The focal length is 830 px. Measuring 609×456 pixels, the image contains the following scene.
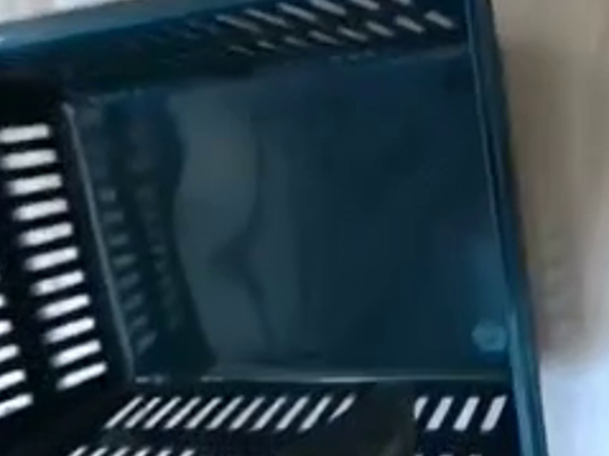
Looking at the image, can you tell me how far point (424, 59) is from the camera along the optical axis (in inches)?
7.82

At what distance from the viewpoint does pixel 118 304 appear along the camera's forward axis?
26.1 cm

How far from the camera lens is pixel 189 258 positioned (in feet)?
0.806

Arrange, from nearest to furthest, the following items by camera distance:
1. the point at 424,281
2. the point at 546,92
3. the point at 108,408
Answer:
1. the point at 546,92
2. the point at 424,281
3. the point at 108,408

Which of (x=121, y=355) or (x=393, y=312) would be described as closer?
(x=393, y=312)

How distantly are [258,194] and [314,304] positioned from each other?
0.108 feet

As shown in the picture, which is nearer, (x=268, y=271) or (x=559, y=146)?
(x=559, y=146)

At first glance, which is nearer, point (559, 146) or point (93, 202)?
point (559, 146)

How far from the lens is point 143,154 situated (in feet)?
0.802

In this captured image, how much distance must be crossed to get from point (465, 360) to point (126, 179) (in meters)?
0.109

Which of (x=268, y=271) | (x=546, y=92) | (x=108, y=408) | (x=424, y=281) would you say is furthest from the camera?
(x=108, y=408)

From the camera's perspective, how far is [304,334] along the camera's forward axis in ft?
0.765

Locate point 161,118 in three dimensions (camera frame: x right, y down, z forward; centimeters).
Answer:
(-3.7, -2.9, 23.9)

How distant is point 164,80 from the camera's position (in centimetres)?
23.2

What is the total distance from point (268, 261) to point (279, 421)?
0.143ft

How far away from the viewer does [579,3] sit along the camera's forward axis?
0.180 metres

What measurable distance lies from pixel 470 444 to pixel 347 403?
0.146 feet

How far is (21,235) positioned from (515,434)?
143 millimetres

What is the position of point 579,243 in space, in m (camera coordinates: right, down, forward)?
(0.066, 0.003, 0.190)

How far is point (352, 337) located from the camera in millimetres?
226

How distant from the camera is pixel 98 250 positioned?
0.258 meters

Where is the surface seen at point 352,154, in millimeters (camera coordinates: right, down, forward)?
(13, -19, 214)
